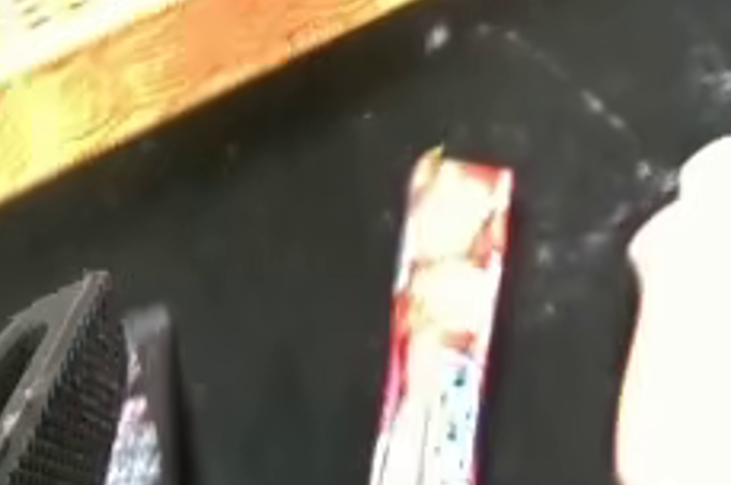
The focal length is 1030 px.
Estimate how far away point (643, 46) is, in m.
0.357
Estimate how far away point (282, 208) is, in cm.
32.4
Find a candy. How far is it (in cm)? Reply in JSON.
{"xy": [442, 381], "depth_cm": 29.7}
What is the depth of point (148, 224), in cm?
31.7
